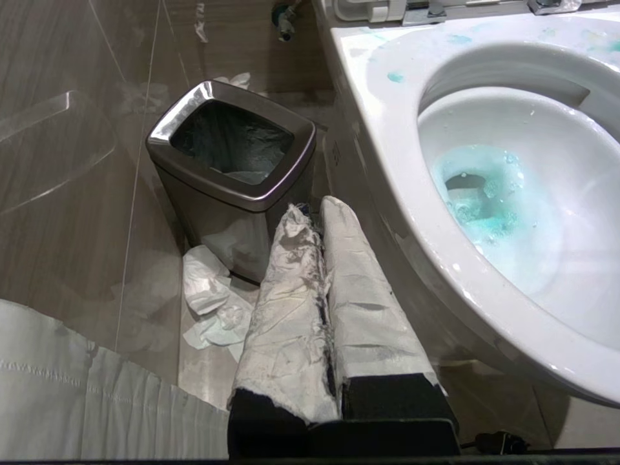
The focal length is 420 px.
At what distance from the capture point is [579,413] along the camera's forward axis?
0.764 m

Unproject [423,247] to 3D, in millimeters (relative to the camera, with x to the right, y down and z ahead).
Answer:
(105, 14, 408)

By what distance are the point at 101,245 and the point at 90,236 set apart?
0.090ft

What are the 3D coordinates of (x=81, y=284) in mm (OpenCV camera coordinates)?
(-241, 55, 427)

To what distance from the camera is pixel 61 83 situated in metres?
0.417

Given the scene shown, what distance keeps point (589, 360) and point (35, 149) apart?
509 millimetres

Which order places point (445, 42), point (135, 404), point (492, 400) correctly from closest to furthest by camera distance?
point (135, 404) → point (445, 42) → point (492, 400)

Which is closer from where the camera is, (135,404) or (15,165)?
(135,404)

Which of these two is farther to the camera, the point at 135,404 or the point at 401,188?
the point at 401,188

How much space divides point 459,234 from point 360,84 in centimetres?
21.8

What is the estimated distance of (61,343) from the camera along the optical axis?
19.3 centimetres

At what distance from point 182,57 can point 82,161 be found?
24.97 inches

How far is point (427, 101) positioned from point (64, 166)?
432 millimetres

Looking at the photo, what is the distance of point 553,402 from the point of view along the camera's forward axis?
0.769 m

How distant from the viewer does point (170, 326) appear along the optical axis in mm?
743

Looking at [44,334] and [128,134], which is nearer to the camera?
[44,334]

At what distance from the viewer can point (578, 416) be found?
2.500 feet

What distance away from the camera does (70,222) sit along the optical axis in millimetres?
415

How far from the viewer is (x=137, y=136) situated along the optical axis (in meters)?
0.638

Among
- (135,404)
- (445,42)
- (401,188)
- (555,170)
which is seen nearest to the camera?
(135,404)

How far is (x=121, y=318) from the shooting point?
527 millimetres

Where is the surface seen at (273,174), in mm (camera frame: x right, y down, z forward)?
(-54, -85, 612)

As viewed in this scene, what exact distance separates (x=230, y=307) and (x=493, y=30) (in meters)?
0.606
